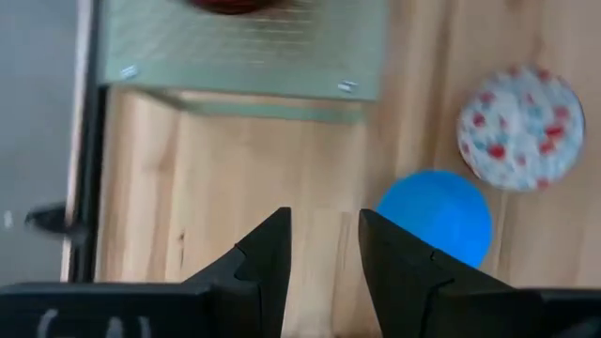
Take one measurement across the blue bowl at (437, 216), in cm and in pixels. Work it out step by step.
Physical size ≈ 11.4 cm
Edge pixels: (396, 181), (491, 236)
Size in the image = sqrt((491 - 396)^2 + (236 - 181)^2) = 110 px
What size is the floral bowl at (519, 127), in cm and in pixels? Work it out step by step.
Physical size ≈ 12.8 cm
Edge pixels: (479, 178), (566, 82)
Size in the image = sqrt((566 - 479)^2 + (178 - 82)^2) = 130 px
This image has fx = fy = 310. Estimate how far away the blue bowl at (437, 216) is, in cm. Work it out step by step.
Depth = focal length * physical size / size in the image = 310 * 11.4 / 110 = 32.1 cm
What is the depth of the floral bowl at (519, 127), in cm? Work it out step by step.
Depth = focal length * physical size / size in the image = 310 * 12.8 / 130 = 30.5 cm
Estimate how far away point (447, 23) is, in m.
0.365
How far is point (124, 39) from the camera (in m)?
0.252
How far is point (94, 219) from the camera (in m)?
0.393
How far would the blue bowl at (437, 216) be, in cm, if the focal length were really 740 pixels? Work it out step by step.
Depth = focal length * physical size / size in the image = 740 * 11.4 / 110 = 76.7 cm
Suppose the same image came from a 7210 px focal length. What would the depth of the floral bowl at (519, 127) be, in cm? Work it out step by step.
Depth = focal length * physical size / size in the image = 7210 * 12.8 / 130 = 709.9 cm
